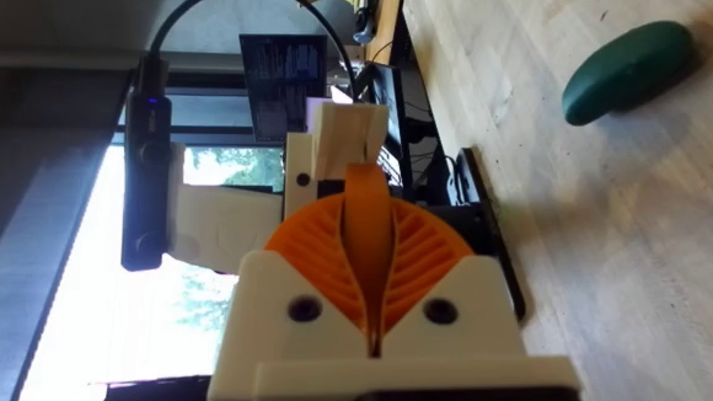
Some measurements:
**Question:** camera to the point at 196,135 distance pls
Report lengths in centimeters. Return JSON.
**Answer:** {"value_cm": 275.7}

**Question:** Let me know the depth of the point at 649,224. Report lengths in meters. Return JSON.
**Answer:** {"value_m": 0.241}

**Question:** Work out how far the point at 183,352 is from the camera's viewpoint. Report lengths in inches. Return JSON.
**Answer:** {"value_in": 81.7}

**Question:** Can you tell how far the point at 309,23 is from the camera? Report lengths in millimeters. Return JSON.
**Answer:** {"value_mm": 2606}

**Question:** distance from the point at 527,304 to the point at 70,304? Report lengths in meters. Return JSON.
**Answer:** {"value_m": 2.299}

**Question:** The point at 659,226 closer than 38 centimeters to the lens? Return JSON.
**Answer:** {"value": true}

